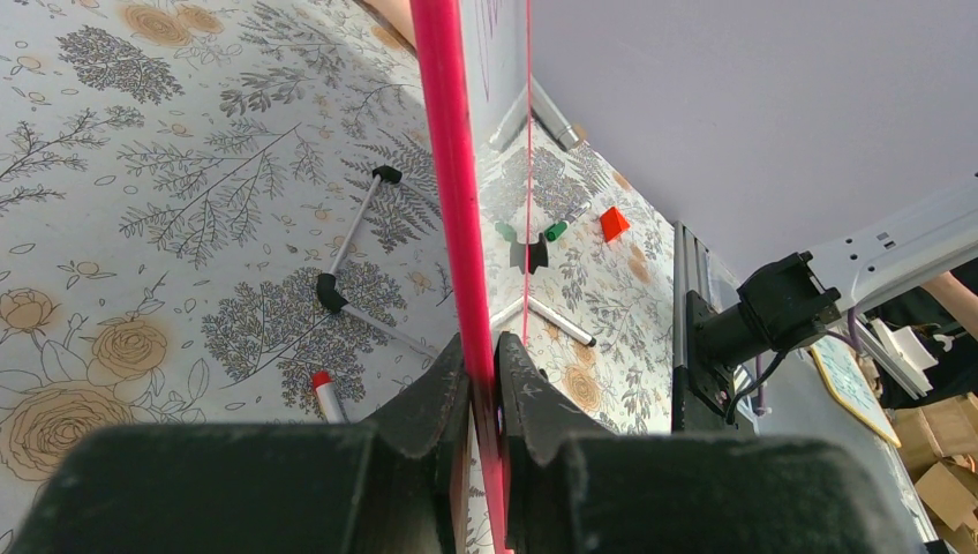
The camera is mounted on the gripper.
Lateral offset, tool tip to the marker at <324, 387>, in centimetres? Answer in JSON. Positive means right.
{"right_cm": -8.4}
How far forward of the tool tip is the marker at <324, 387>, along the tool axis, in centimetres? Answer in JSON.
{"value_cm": 4.1}
